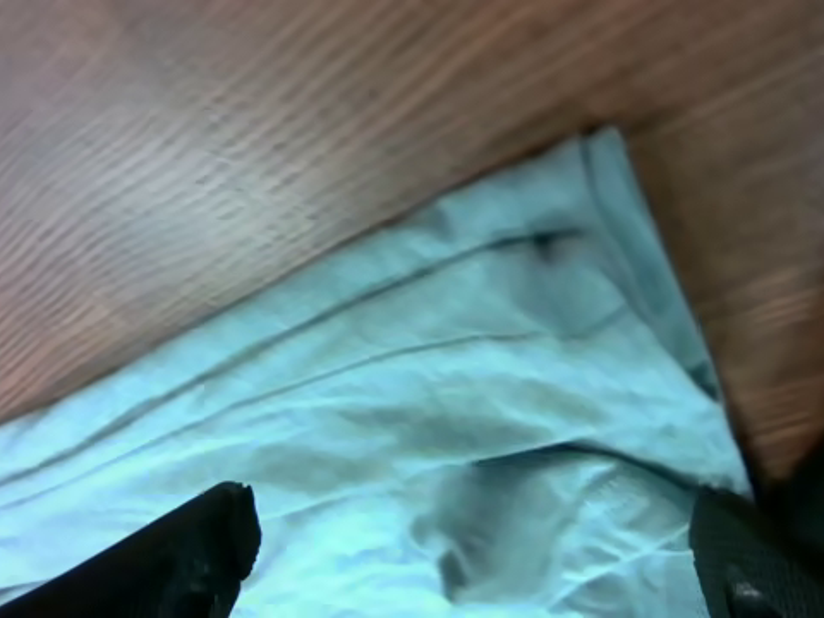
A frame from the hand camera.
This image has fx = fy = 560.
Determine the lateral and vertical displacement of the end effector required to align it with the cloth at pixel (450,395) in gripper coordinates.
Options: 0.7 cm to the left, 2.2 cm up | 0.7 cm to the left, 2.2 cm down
0.7 cm to the left, 2.2 cm down

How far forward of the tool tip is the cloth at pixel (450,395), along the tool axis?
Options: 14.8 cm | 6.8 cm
6.8 cm

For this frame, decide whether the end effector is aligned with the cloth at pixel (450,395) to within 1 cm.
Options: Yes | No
No

